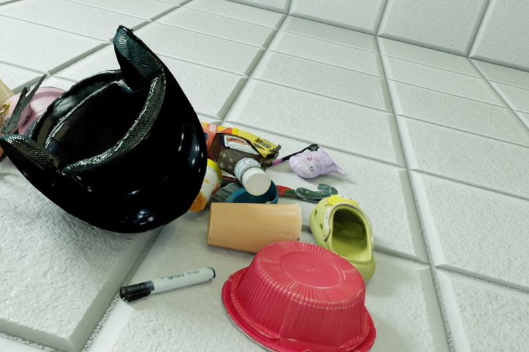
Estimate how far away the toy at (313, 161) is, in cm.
114.6
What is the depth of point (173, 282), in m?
0.731
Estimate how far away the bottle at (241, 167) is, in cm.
93.8
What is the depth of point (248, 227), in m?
0.813
